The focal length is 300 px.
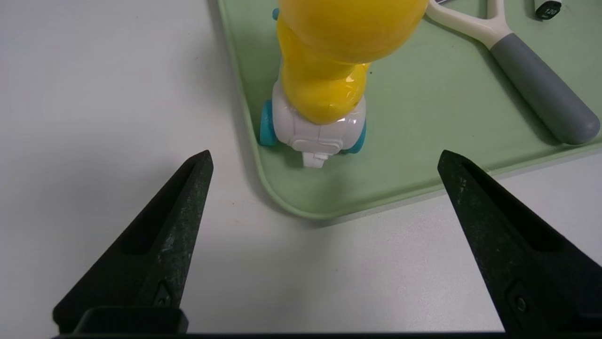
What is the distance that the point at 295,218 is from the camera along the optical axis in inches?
6.71

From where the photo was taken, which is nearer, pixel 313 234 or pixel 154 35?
pixel 313 234

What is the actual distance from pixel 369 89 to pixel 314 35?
0.108 meters

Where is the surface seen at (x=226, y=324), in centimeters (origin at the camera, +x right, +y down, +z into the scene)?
(-3.6, 7.9, 15.2)

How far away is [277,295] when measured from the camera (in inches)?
6.23

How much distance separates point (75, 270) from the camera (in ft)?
0.492

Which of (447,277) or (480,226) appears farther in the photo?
(447,277)

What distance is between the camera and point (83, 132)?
16.9 cm

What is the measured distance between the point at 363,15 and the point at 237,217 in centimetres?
12.0

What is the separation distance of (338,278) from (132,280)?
0.119 m

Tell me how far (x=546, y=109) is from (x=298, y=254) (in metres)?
0.185

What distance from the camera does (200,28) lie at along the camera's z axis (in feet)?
0.648

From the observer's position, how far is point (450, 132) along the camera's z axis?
196 mm

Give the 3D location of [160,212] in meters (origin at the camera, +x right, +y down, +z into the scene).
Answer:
(-0.040, 0.013, 0.088)

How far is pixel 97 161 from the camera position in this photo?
166 mm

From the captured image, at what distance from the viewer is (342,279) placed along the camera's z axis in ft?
0.540

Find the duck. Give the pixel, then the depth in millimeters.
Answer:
(329,71), 128 millimeters
